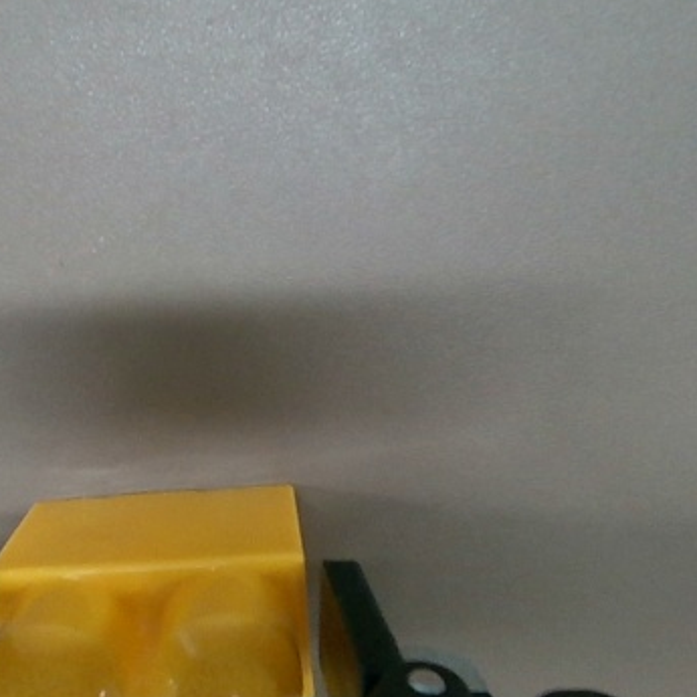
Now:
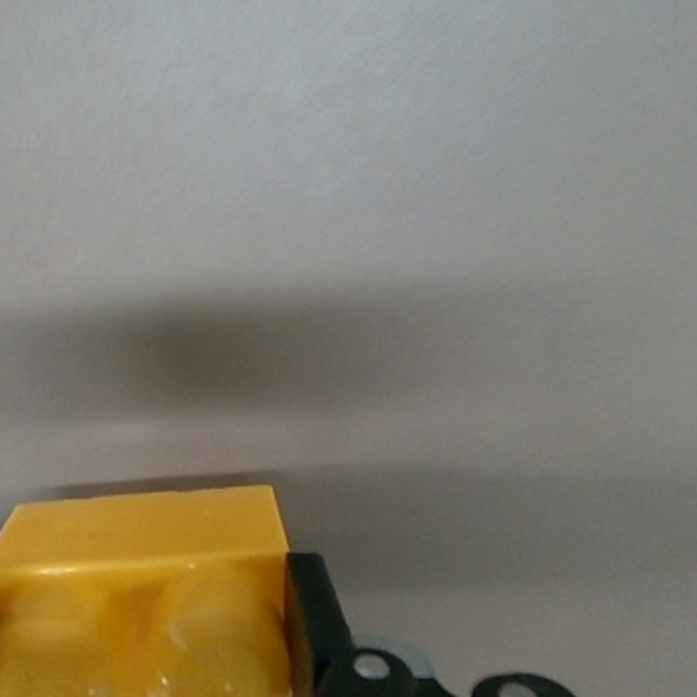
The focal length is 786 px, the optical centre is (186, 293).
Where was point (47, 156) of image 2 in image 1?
[66, 119]
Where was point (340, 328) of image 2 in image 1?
[402, 326]
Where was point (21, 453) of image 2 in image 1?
[27, 464]
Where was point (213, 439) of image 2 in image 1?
[250, 452]
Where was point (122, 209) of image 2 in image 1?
[152, 182]
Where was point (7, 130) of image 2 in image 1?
[20, 88]
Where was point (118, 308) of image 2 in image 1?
[144, 297]
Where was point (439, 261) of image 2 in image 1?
[519, 251]
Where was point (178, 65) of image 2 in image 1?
[222, 16]
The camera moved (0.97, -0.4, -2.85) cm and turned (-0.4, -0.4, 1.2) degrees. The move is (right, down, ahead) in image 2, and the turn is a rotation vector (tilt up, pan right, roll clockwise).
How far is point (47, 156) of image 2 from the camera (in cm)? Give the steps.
Same point in image 1: (66, 119)
Lens distortion: small
With the camera's turn undone = (66, 119) rotated by (0.4, 0.4, -1.2) degrees = (68, 116)
Parallax in y = 116 - 156 = -40 px
Pixels from centre = 116 - 293 = -177 px
Depth = (focal length · move down - pixels from centre · move ahead) / parallax = (786 · (-0.4) - (-177) · (-2.85)) / (-40) = (-314.4 - 504.45) / (-40) = -818.85 / (-40) = 20.5 cm
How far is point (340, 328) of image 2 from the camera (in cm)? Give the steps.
Same point in image 1: (402, 326)
Lens distortion: small
With the camera's turn undone = (402, 326) rotated by (0.4, 0.4, -1.2) degrees = (408, 316)
Parallax in x = 408 - 340 = 68 px
Pixels from centre = 408 - 186 = 222 px
Depth = (focal length · move right - pixels from centre · move ahead) / parallax = (786 · 0.97 - 222 · (-2.85)) / 68 = (762.42 - (-632.7)) / 68 = 1395.12 / 68 = 20.5 cm
